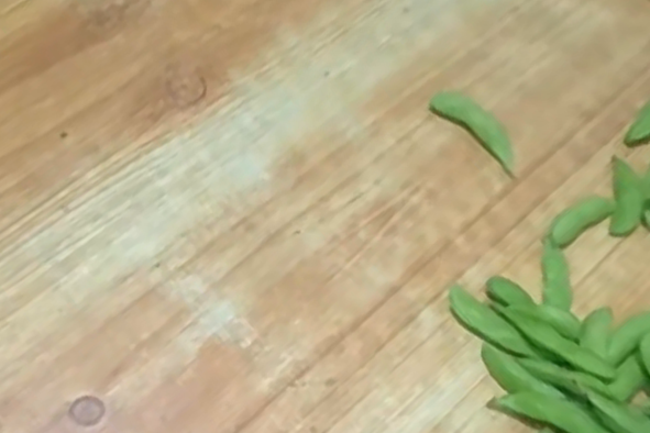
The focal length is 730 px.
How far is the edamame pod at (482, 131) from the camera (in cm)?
35.0
